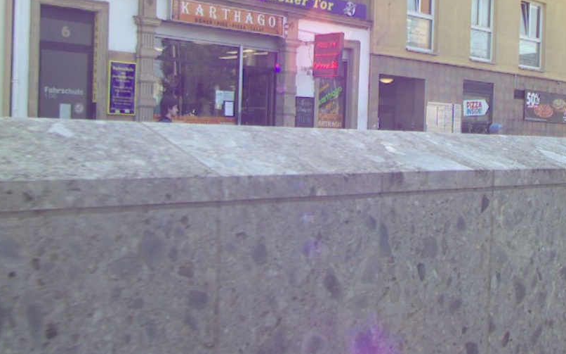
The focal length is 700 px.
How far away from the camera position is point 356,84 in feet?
59.0

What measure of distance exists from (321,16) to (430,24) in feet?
14.3

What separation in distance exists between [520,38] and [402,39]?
5.86m

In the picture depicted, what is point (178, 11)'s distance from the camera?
14.2 metres

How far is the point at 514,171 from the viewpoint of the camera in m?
2.60

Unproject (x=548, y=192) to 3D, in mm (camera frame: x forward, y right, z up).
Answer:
(2746, 1048, -57)

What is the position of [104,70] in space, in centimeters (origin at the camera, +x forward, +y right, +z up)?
(1347, -345, 199)

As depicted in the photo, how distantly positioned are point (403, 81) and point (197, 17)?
27.1 ft

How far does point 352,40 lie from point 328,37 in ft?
6.03

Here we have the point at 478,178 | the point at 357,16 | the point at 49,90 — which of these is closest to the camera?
the point at 478,178

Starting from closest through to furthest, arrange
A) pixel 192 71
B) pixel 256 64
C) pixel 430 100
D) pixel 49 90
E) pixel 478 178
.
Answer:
pixel 478 178
pixel 49 90
pixel 256 64
pixel 430 100
pixel 192 71

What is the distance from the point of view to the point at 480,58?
21.1 metres

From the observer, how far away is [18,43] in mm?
12381

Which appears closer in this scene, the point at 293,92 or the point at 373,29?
the point at 293,92

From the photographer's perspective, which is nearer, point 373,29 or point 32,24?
point 32,24

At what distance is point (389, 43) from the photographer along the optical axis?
18435mm

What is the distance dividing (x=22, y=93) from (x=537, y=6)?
60.3 ft

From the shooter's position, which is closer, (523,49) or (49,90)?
(49,90)

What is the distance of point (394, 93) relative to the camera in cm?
2114

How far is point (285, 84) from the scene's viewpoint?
1635 cm

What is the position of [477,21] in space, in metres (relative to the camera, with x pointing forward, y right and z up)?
(21.07, 5.95, 4.57)

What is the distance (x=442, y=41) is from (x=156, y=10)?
9238 millimetres

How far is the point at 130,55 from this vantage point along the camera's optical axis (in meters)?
13.8
